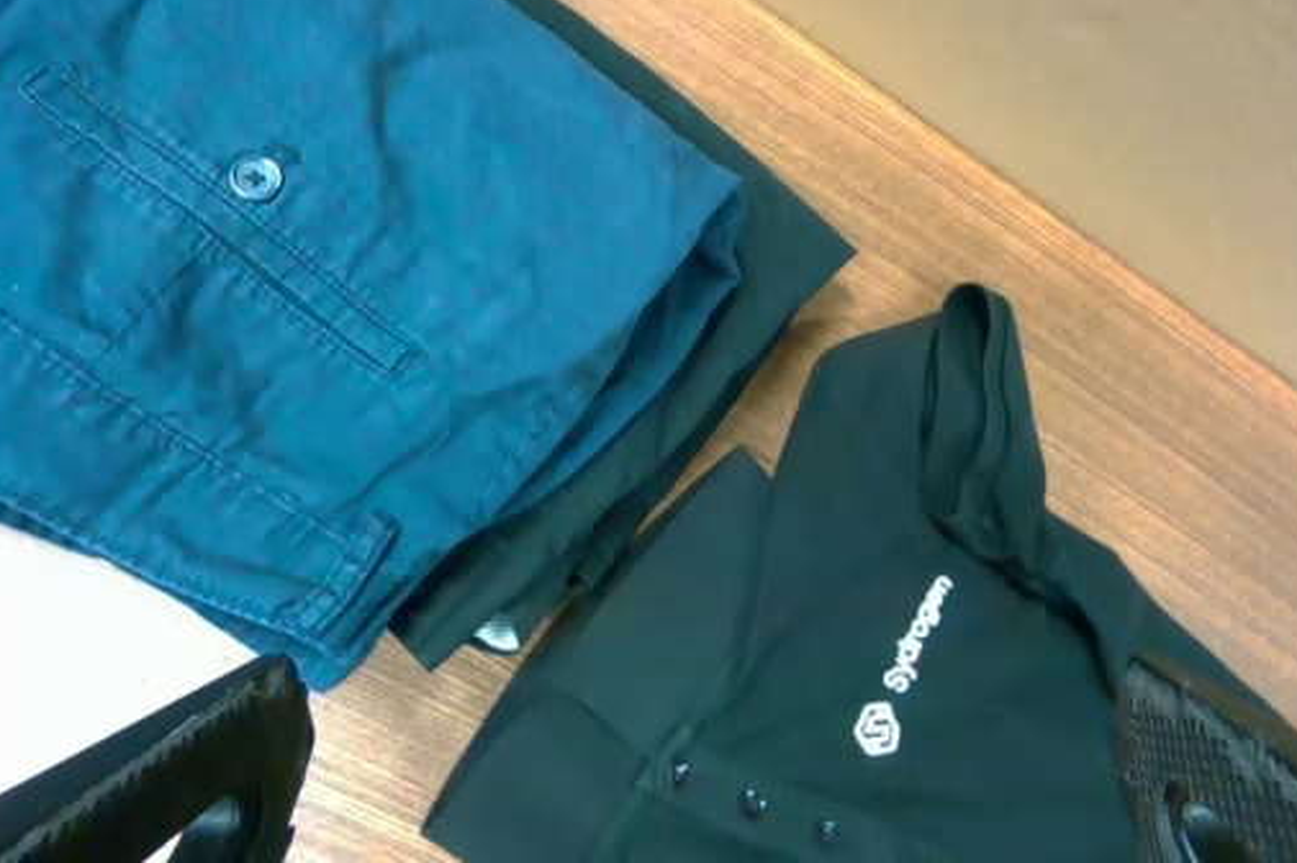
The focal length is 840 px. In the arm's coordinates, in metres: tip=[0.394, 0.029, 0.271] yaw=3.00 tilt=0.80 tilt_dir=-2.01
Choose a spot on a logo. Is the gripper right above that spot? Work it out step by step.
Logo: pixel (879, 723)
Where the gripper would land: (519, 667)
Offset right in the picture: about 0.167 m
Offset up in the picture: about -0.024 m
Picture right, in the arm's axes = (cos(yaw), sin(yaw)) = (cos(3.00), sin(3.00)) = (-0.990, 0.141)
Picture up, in the arm's axes = (-sin(yaw), cos(yaw)) = (-0.141, -0.990)
Move = offset right * picture right + offset up * picture up = 0.167 * (-0.990, 0.141) + (-0.024) * (-0.141, -0.990) = (-0.162, 0.047) m
Goal = tip + move = (0.394, 0.029) + (-0.162, 0.047) = (0.232, 0.076) m
Distance to move = sqrt((-0.162)^2 + 0.047^2) = 0.169 m
Lined up (within 0.02 m)? 0.169 >= 0.02, so no
